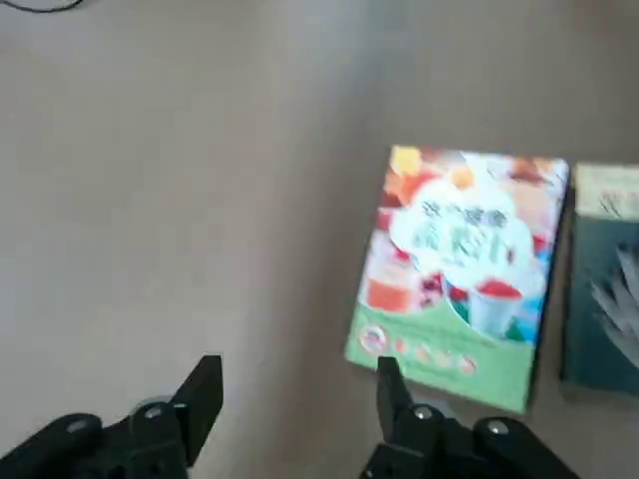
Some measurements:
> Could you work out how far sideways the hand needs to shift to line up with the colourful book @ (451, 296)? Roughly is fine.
About 5 in to the right, I think.
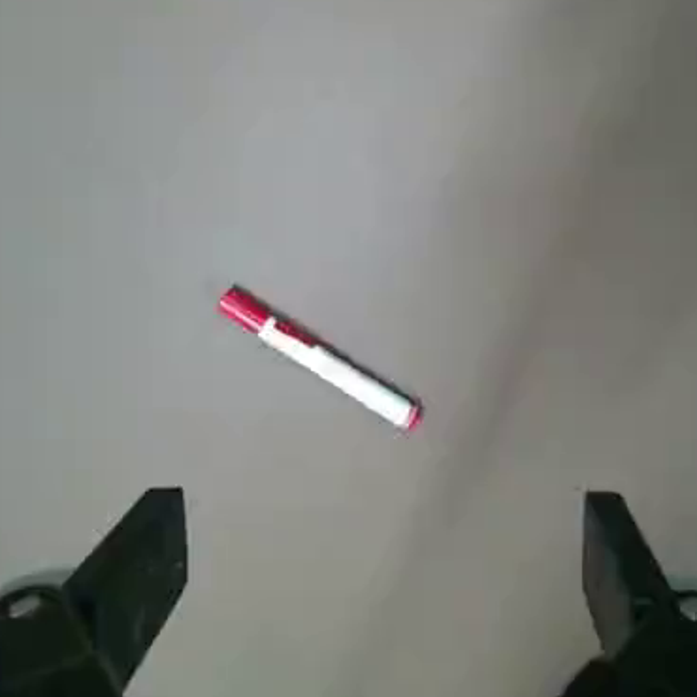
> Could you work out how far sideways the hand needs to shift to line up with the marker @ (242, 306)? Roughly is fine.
About 4 in to the left, I think.
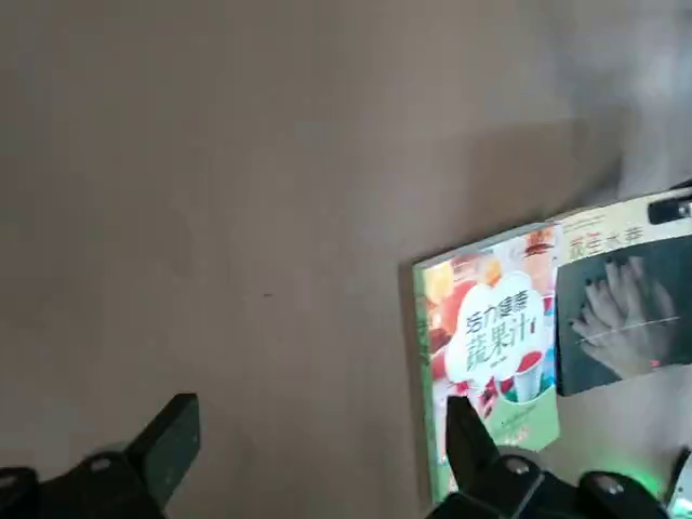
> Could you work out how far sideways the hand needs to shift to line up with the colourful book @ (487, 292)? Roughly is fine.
About 5 in to the right, I think.
